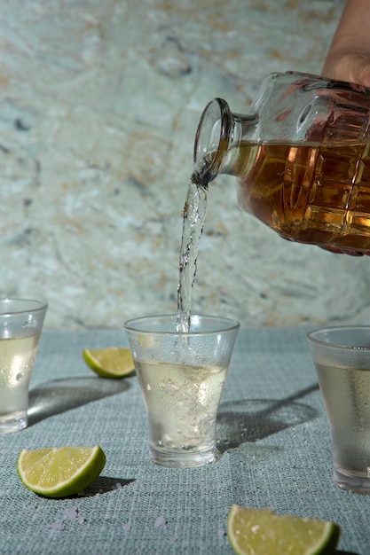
(1) Which of these two is further from the camera: the lime slice located at (279, 533), the shot glass located at (181, 383)?
Solution: The shot glass
(2) What's the z-distance of the glass rim located at (173, 317) from the camera (centimeters)?
Solution: Around 56.6 centimetres
(3) the depth at pixel (225, 120) (centimeters)?
Solution: Around 53.0 centimetres
